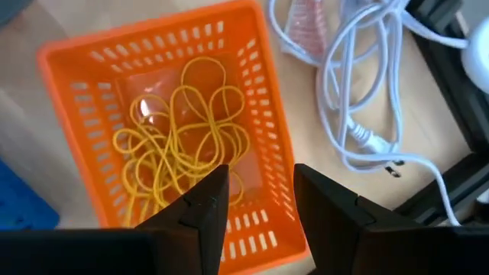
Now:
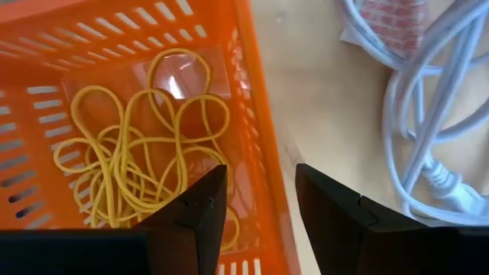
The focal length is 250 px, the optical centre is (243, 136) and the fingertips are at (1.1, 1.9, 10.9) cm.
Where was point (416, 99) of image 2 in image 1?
[333, 84]
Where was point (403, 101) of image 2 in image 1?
[324, 86]
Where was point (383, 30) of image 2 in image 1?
[303, 43]
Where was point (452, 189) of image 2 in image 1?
[368, 139]
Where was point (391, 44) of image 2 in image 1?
[310, 51]
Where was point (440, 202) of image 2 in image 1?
[363, 149]
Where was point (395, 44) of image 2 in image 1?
[312, 50]
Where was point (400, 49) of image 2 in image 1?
[316, 53]
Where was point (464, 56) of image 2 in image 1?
[348, 55]
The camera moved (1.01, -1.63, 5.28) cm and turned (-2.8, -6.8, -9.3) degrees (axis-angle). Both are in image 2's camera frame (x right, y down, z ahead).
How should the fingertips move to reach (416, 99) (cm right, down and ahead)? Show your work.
Same point in image 1: (333, 84)
Lens distortion: small
Corrected for the turn = (333, 84) rotated by (2.8, 6.8, 9.3) degrees = (378, 87)
Shift in x = 378 − 416 = -38 px
Pixels from centre = 378 − 243 = 135 px
Depth = (focal length × move right − pixels from centre × move ahead) / shift = (250 × 1.01 − 135 × 5.28) / (-38) = (252.5 − 712.8) / (-38) = -460.3 / (-38) = 12.1 cm
Right of the camera = (x − centre x) × depth / focal length = (416 − 243) × 12.1 / 250 = 8.4 cm
Down from the camera = (y − centre y) × depth / focal length = (99 − 136) × 12.1 / 250 = -1.8 cm
From the fingertips = (right, down, depth) − fingertips = (8.4, -1.8, 12.1) − (1.1, 1.9, 10.9) = (7.3, -3.7, 1.2) cm
Would the fingertips close on that exact spot? no
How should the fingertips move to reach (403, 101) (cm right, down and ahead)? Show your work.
Same point in image 1: (324, 86)
Lens distortion: small
Corrected for the turn = (324, 86) rotated by (2.8, 6.8, 9.3) degrees = (368, 88)
Shift in x = 368 − 403 = -35 px
Pixels from centre = 368 − 243 = 125 px
Depth = (focal length × move right − pixels from centre × move ahead) / shift = (250 × 1.01 − 125 × 5.28) / (-35) = (252.5 − 660) / (-35) = -407.5 / (-35) = 11.6 cm
Right of the camera = (x − centre x) × depth / focal length = (403 − 243) × 11.6 / 250 = 7.4 cm
Down from the camera = (y − centre y) × depth / focal length = (101 − 136) × 11.6 / 250 = -1.6 cm
From the fingertips = (right, down, depth) − fingertips = (7.4, -1.6, 11.6) − (1.1, 1.9, 10.9) = (6.3, -3.5, 0.7) cm
Would the fingertips close on that exact spot? no
